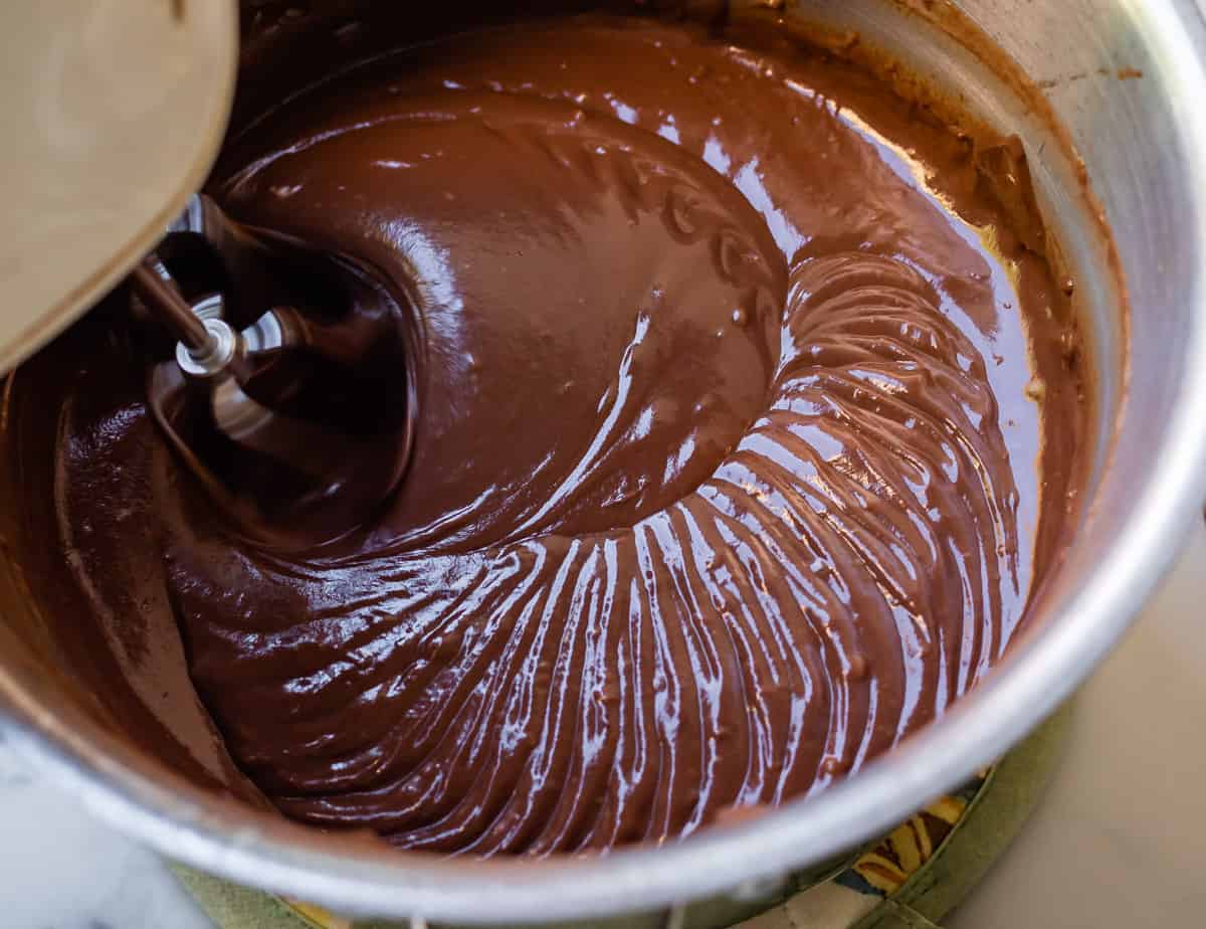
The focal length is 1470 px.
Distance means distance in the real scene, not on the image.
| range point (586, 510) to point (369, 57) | 12 cm |
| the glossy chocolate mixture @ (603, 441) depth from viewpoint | 27 cm |
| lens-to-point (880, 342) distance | 27 cm |
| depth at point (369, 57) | 33 cm |
